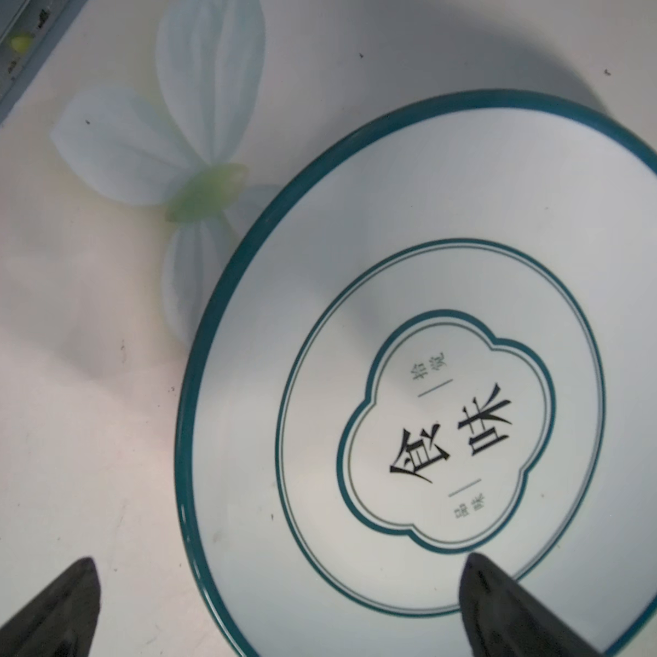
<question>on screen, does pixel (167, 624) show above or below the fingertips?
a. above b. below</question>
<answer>b</answer>
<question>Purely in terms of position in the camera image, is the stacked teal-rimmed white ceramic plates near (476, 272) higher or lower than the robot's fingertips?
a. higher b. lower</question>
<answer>a</answer>
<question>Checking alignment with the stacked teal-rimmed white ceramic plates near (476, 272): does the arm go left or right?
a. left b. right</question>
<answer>b</answer>
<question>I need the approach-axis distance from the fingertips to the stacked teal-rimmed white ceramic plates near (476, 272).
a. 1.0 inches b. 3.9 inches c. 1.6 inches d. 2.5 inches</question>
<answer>d</answer>
